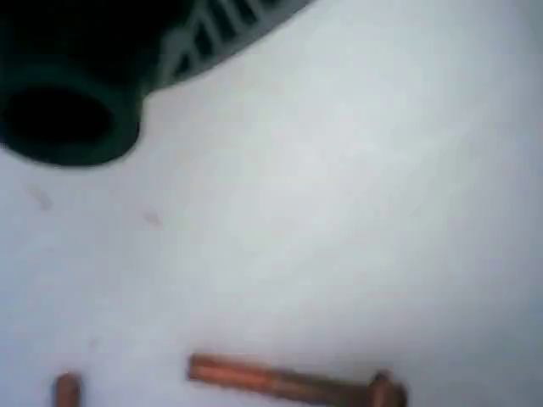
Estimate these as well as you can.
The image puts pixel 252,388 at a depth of 209 millimeters.
